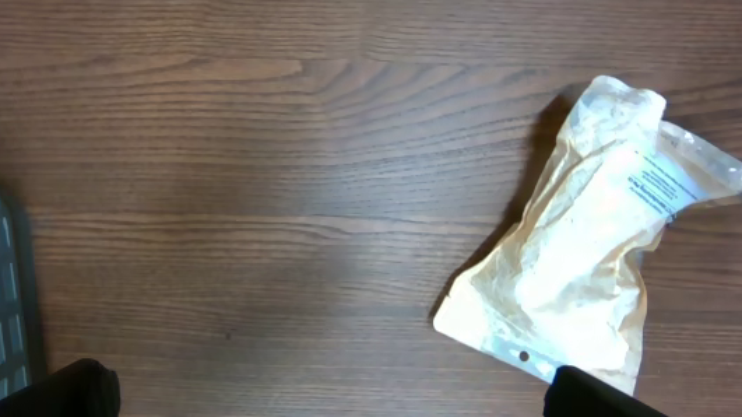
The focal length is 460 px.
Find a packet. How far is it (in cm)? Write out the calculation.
Pixel: (544, 307)
Endpoints: (522, 369), (682, 129)
Apparent span = √((682 − 522)² + (369 − 129)²) = 288 px
Actual span ≈ 20.5 cm
Depth = focal length × actual span ÷ apparent span = 460 × 20.5 ÷ 288 = 32.7 cm
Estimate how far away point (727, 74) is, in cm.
36.7
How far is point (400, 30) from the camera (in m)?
0.36
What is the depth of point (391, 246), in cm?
36.4
